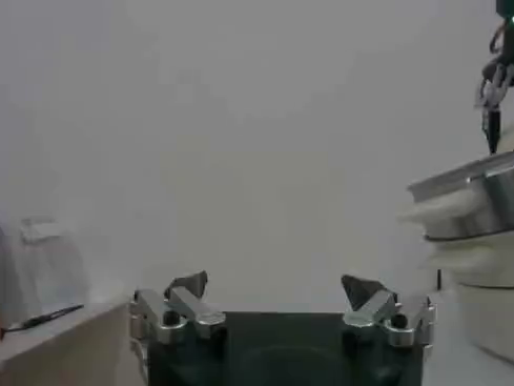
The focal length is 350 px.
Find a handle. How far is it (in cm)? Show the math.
Position in the image: (457, 203)
Endpoints: (402, 221), (481, 196)
Size in the image = sqrt((481 - 402)^2 + (221 - 196)^2) = 83 px
Actual size ≈ 8.7 cm
Distance = focal length * actual size / size in the image = 350 * 8.7 / 83 = 36.7 cm
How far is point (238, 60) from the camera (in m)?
0.698
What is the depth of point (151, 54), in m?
0.703
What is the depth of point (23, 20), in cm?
71.9
